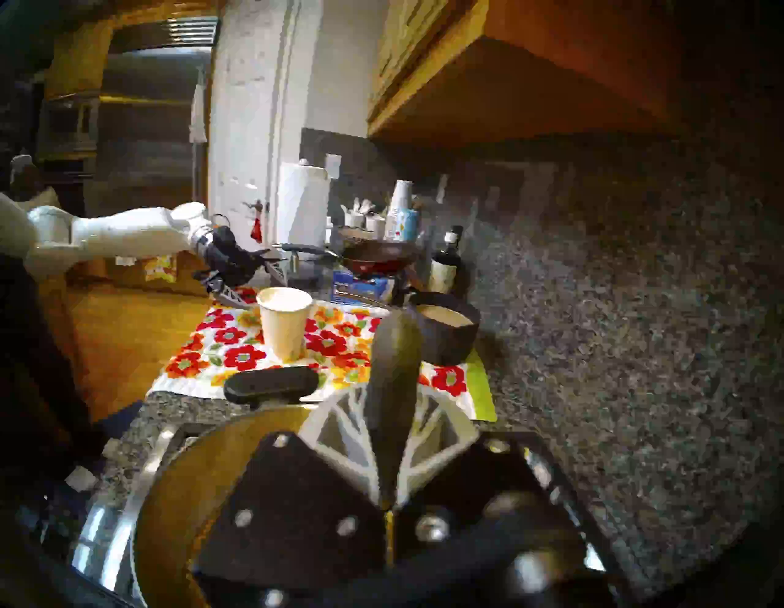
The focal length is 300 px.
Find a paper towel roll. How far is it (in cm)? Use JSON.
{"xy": [303, 186], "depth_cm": 85.4}
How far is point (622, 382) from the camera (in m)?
0.34
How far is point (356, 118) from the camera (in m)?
1.36
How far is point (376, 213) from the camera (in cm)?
152.7
